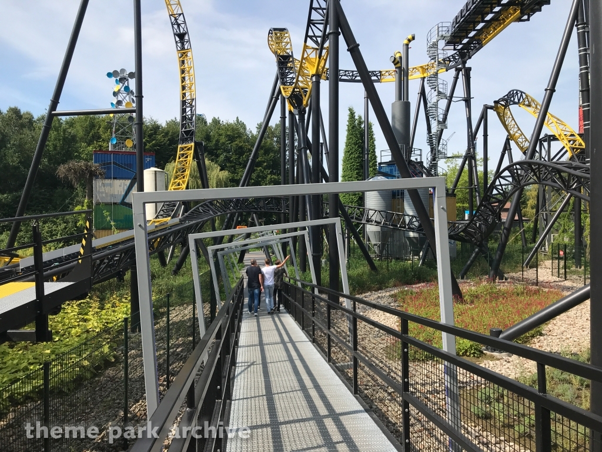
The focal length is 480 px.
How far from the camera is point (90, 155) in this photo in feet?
165

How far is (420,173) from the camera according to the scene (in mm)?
30000

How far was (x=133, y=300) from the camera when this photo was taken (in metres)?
12.3

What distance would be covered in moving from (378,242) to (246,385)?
26.2 metres

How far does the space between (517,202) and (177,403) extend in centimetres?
1752

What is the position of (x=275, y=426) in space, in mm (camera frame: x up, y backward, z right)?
(-1658, -3930, -211)

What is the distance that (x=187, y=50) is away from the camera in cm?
2772

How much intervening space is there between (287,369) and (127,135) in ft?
131

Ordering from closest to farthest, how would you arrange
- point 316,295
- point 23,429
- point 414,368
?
point 414,368
point 23,429
point 316,295

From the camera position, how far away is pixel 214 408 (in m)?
3.41

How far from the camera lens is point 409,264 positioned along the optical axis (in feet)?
72.0

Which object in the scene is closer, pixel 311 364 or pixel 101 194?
pixel 311 364

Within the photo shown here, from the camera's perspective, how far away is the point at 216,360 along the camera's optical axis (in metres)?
3.36

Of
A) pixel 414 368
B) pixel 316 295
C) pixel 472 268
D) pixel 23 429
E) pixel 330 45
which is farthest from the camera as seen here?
pixel 472 268

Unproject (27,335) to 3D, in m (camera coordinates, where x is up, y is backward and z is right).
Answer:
(-1.22, -5.28, -3.04)

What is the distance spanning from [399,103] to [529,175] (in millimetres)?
13008

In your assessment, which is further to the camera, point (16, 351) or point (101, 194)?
point (101, 194)

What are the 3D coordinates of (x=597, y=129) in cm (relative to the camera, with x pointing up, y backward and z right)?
(56, -279, 173)

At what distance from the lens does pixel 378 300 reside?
1454 cm

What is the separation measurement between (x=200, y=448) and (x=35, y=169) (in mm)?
11083

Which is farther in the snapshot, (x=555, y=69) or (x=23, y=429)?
(x=555, y=69)

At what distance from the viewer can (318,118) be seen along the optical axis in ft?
44.2

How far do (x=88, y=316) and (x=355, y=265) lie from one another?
12391 millimetres
